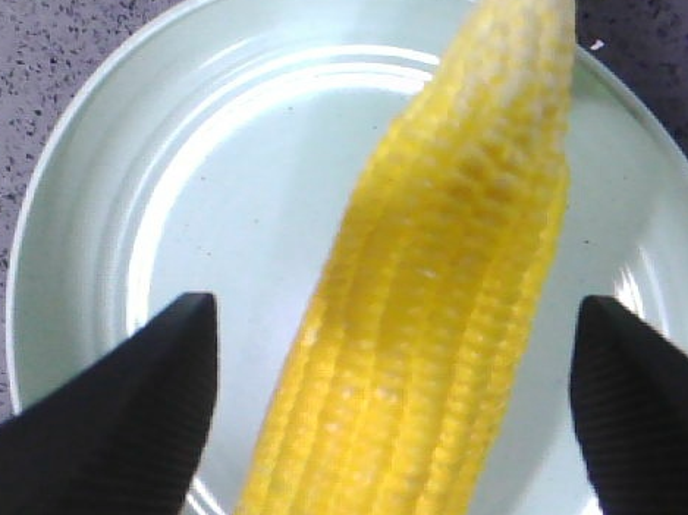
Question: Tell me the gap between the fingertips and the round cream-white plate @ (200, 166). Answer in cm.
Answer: 10.4 cm

